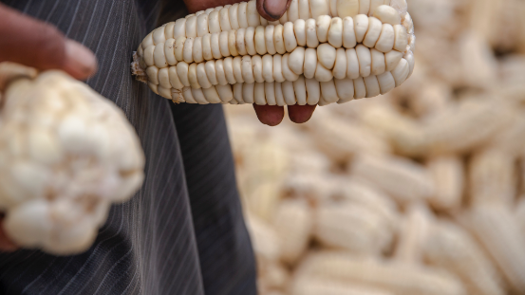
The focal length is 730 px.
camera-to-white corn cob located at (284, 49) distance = 39.6 cm
